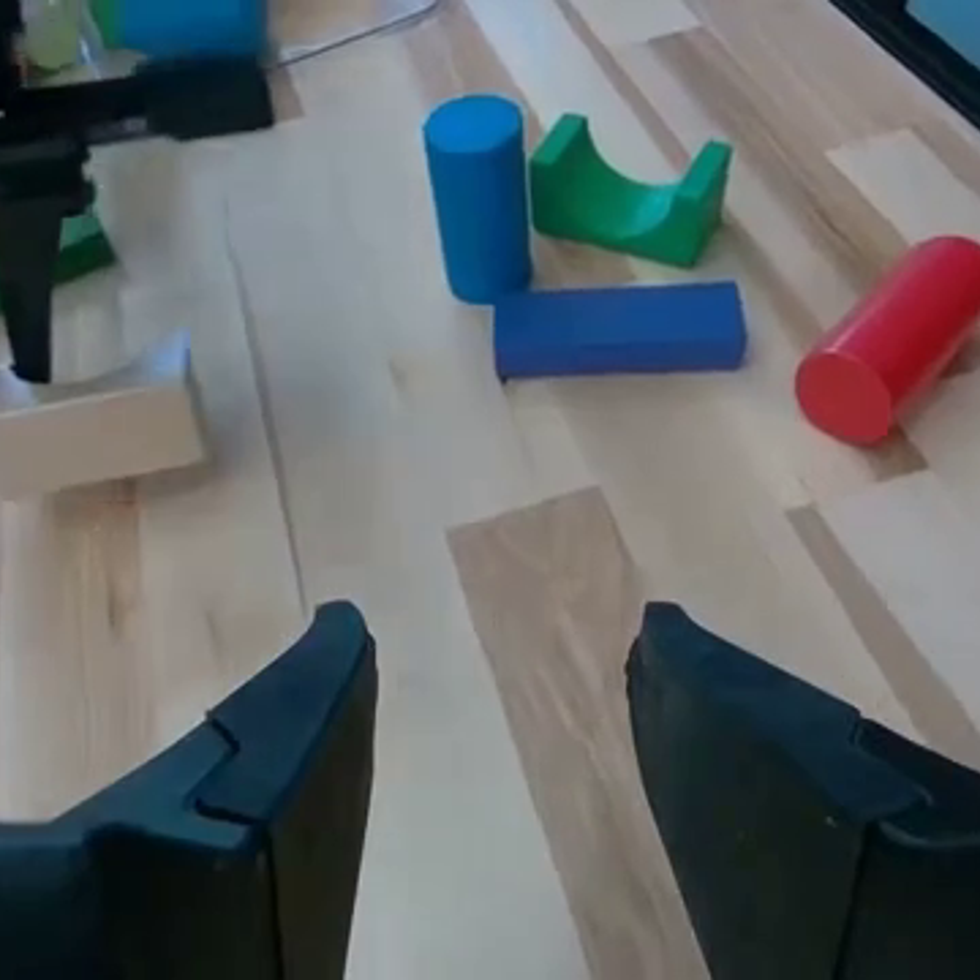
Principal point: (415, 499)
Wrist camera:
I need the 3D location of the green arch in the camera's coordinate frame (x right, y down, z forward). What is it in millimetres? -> (78, -91, 290)
